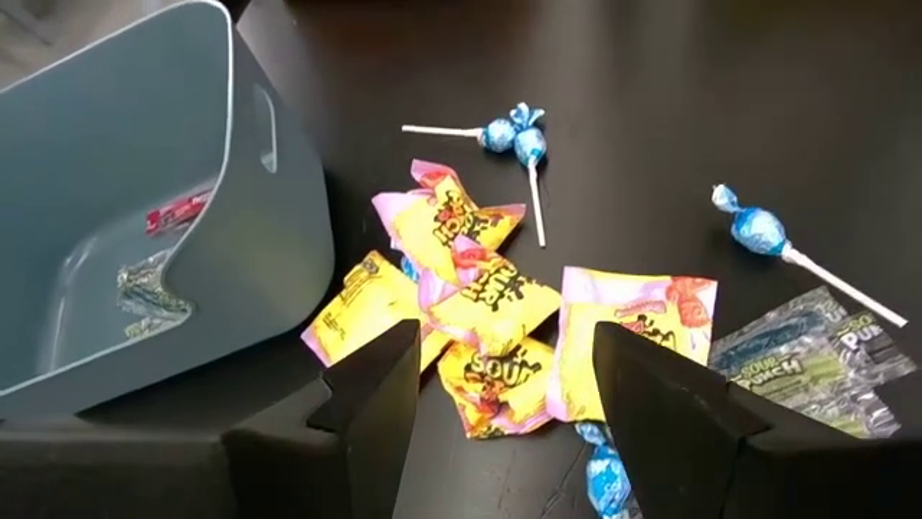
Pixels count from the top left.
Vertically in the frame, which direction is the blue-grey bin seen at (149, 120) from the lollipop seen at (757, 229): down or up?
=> up
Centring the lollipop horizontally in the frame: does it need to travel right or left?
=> left
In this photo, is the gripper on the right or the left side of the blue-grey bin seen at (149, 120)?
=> right
